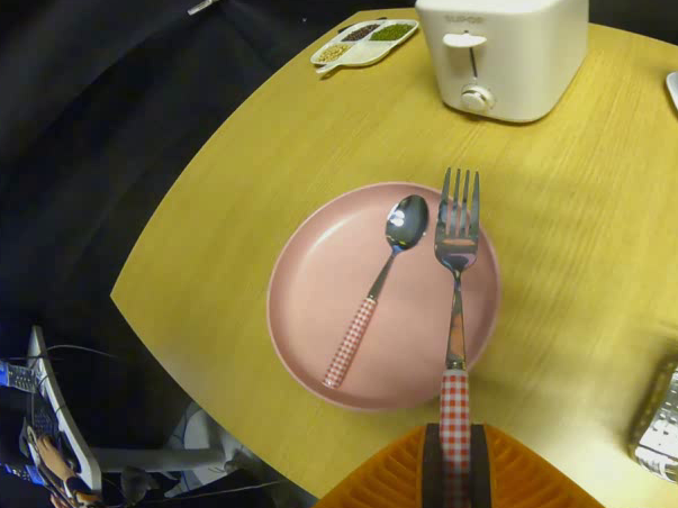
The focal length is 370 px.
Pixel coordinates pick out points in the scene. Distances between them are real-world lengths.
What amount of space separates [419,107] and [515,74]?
0.153 metres

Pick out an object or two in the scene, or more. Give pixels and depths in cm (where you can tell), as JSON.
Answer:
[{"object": "red checked handle", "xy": [457, 318]}, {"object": "round wooden table", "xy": [631, 239], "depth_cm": 22.8}, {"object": "round pink plate", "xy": [316, 318], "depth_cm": 31.4}, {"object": "cream two-slot toaster", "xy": [505, 43], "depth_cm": 23.7}]

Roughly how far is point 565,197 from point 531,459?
0.868ft

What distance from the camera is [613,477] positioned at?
6.12 inches

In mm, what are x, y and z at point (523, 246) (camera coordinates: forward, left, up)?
(268, -146, 9)

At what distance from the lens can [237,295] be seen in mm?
383

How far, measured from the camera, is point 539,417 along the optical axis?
0.204 meters

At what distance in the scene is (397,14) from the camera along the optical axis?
2.024ft

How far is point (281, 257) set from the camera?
332mm

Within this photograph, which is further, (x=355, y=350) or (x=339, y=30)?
(x=339, y=30)

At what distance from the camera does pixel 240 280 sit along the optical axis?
39.1 centimetres

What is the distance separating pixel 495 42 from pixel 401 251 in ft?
0.732

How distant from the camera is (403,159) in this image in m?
0.370

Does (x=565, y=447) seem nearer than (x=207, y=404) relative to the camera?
Yes

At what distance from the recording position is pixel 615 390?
0.185 m

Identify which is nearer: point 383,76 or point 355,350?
point 355,350

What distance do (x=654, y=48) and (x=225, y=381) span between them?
29.38 inches

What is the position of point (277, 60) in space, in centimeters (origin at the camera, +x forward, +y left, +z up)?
(96.3, 24.0, 65.8)
